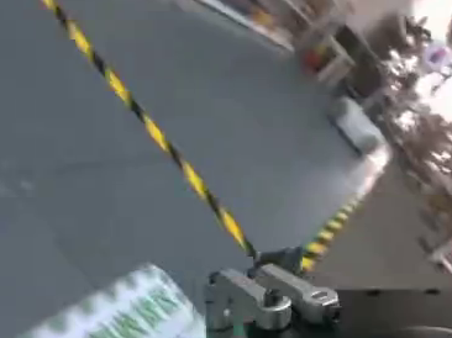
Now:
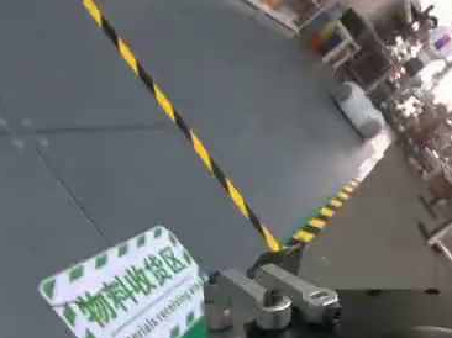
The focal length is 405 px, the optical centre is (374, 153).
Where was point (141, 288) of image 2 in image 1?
[130, 335]
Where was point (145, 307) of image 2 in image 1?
out of view
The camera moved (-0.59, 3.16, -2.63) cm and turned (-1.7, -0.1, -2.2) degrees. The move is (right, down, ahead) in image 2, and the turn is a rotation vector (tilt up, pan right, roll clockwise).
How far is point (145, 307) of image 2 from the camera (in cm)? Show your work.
In image 1: out of view, so can't triangulate
Depth ≈ 68.1 cm
